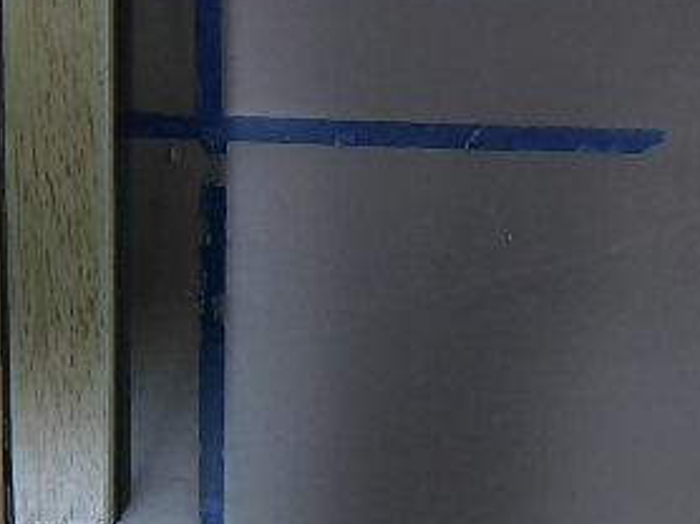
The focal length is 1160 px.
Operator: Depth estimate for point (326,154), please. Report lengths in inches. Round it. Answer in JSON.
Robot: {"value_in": 19}
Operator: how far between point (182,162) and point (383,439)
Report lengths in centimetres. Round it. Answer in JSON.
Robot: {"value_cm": 14}
